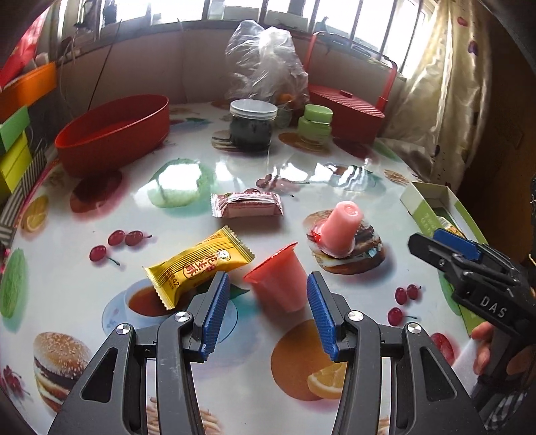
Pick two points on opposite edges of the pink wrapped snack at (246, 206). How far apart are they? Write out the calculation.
Real span ≈ 2.5 cm
Edges: (245, 190), (247, 217)
Span in pixels = √((247 - 245)² + (217 - 190)²) = 27 px
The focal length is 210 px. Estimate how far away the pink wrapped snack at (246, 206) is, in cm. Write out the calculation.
Depth = focal length · real span / span in pixels = 210 · 2.5 / 27 = 19.4 cm
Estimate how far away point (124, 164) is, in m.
0.224
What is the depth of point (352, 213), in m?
0.169
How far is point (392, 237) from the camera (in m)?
0.217
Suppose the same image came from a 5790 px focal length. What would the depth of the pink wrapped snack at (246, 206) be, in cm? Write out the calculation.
Depth = focal length · real span / span in pixels = 5790 · 2.5 / 27 = 536.1 cm
